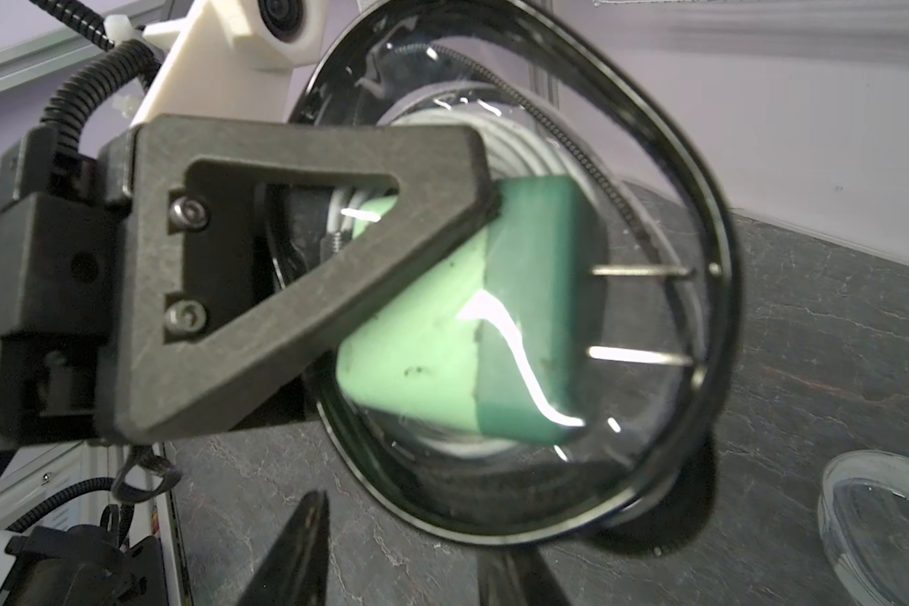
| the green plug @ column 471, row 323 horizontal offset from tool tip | right 0.012 m |
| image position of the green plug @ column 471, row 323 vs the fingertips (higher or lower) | higher |
